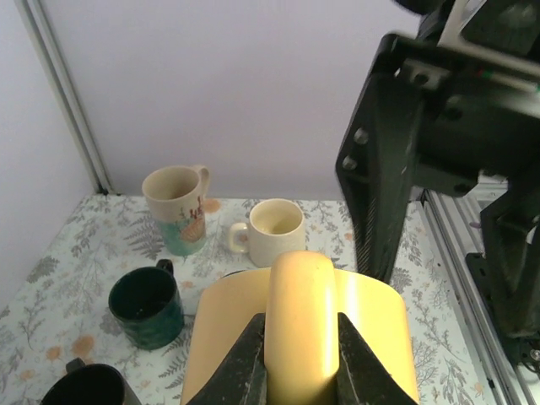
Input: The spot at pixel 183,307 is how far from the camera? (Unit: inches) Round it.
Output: 23in
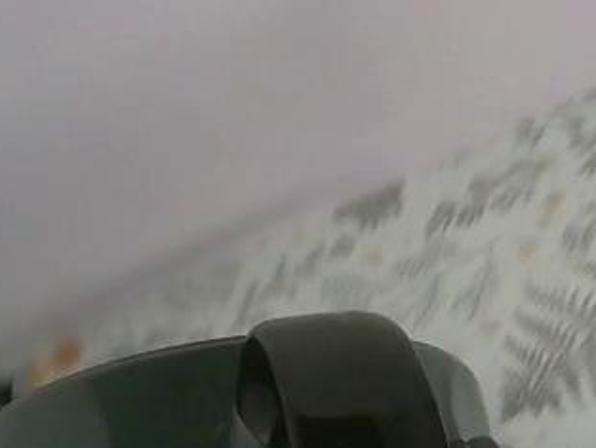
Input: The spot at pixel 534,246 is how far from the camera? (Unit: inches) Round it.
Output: 21in
